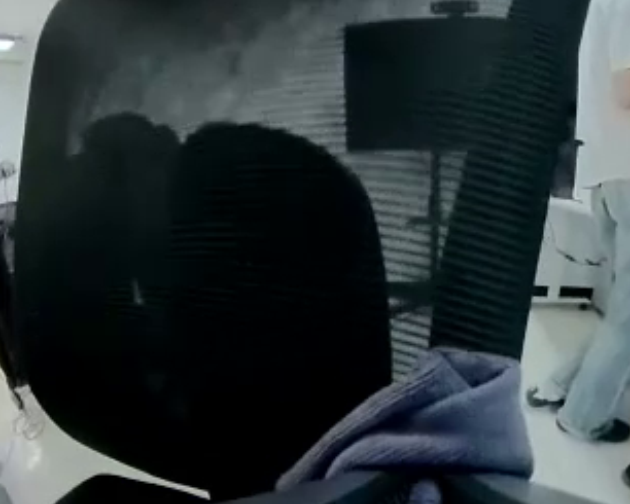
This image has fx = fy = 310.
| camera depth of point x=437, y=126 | 120 mm. |
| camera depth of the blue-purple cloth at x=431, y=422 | 82 mm. |
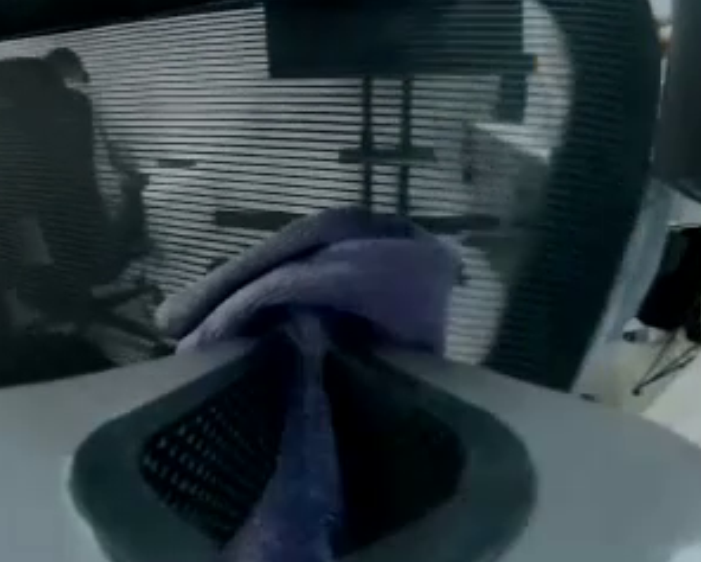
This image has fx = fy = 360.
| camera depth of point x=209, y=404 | 79 mm. |
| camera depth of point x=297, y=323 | 109 mm. |
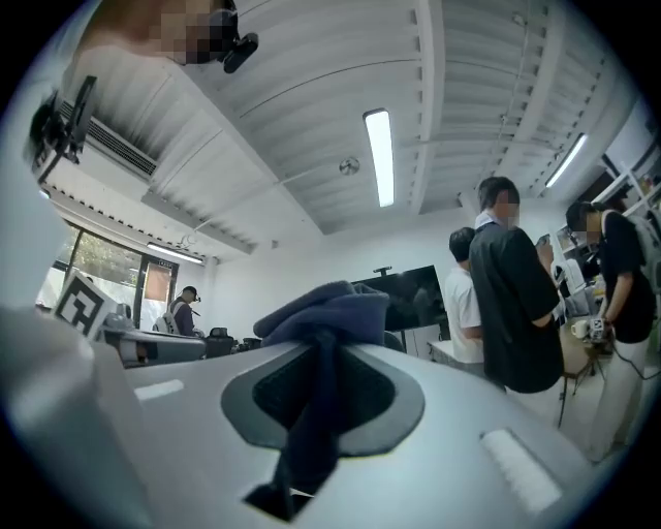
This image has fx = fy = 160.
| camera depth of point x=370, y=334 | 101 mm. |
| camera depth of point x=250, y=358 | 67 mm. |
